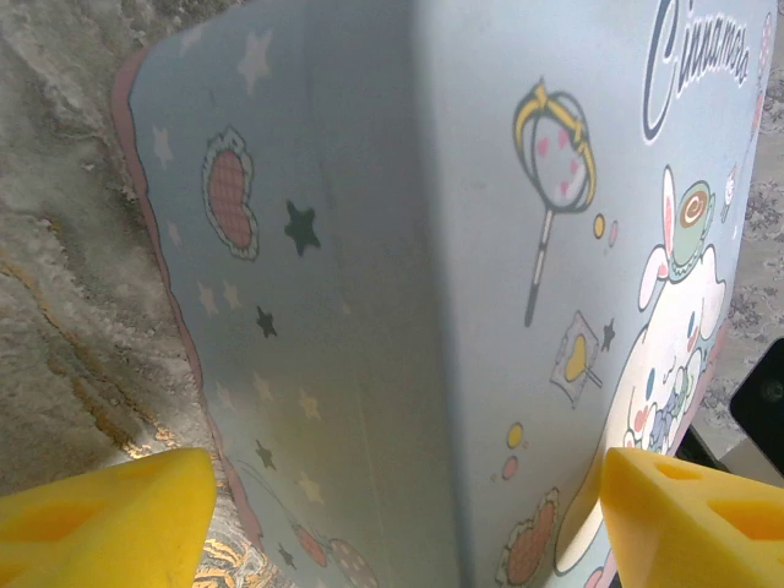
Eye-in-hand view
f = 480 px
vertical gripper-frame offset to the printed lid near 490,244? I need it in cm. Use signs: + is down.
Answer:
-5.3
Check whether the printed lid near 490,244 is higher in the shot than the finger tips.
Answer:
yes
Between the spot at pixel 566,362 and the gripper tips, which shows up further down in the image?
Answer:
the gripper tips
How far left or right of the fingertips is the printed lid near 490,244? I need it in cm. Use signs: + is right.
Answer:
+0.9
